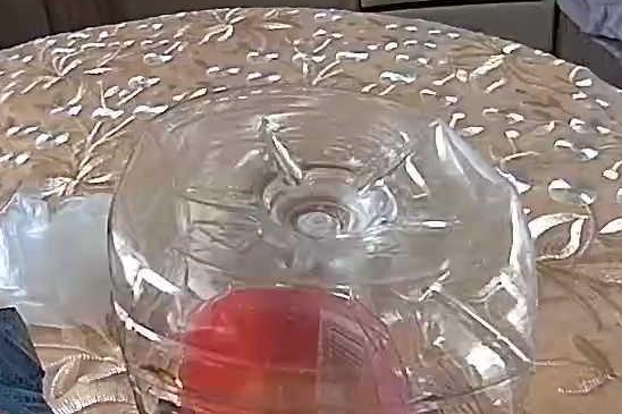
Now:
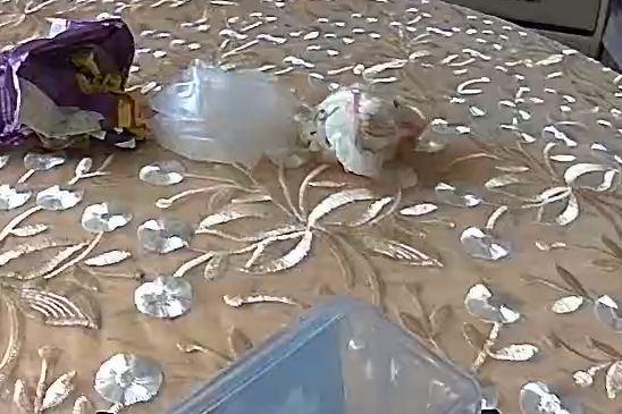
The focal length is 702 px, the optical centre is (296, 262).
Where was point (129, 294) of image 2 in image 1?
out of view
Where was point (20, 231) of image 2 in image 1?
out of view
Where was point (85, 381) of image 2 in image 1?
out of view
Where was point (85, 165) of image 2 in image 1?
out of view
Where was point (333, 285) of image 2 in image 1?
out of view
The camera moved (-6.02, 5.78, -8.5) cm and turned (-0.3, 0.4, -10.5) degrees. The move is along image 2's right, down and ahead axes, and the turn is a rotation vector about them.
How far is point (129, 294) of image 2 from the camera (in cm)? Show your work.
Same point in image 1: out of view, so can't triangulate
Estimated depth ~ 28.4 cm
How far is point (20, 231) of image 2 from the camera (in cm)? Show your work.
Same point in image 1: out of view, so can't triangulate
Estimated depth ~ 31.6 cm
